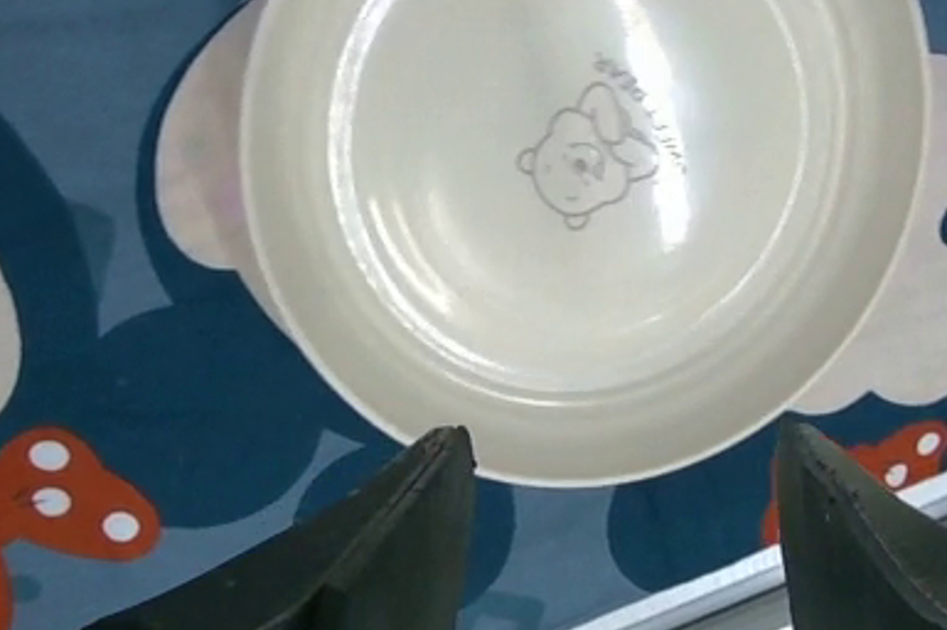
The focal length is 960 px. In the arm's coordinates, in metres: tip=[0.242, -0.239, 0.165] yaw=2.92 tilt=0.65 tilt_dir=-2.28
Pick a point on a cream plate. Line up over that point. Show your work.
Cream plate: pixel (584, 114)
Spot straight below the gripper: (460, 246)
Error right in the image ≈ 0.038 m
Error up in the image ≈ 0.036 m
Image right, in the arm's axes = (cos(yaw), sin(yaw)) = (cos(2.92), sin(2.92)) = (-0.976, 0.220)
Image up, in the arm's axes = (-sin(yaw), cos(yaw)) = (-0.220, -0.976)
Move = error right × image right + error up × image up = 0.038 × (-0.976, 0.220) + 0.036 × (-0.220, -0.976) = (-0.045, -0.027) m
Goal = tip + move = (0.242, -0.239) + (-0.045, -0.027) = (0.197, -0.266) m
Distance to move = √((-0.045)² + (-0.027)²) = 0.052 m
Lined up already (within 0.02 m)? 0.052 ≥ 0.02, so no
